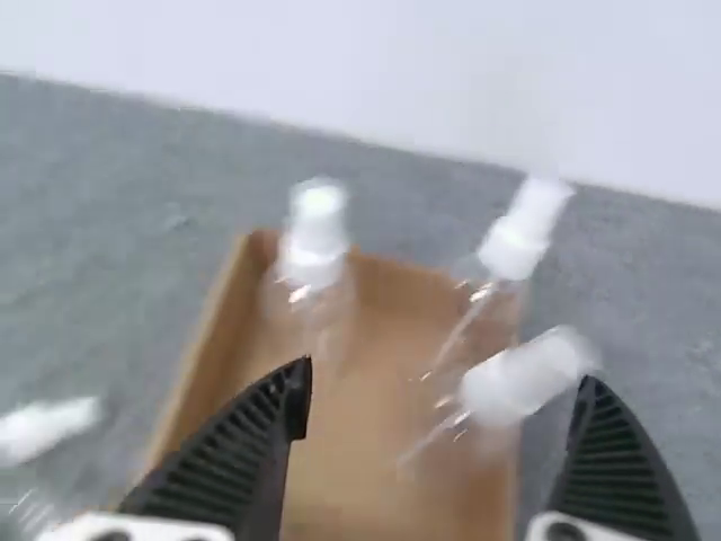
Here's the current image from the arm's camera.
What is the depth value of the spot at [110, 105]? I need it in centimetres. 43.4 centimetres
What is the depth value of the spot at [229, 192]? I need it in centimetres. 40.3 centimetres
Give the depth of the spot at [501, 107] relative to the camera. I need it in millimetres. 409 millimetres
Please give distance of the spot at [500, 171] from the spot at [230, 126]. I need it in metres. 0.240 metres
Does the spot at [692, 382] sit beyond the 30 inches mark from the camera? no
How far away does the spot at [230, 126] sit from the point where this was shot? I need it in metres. 0.438 metres
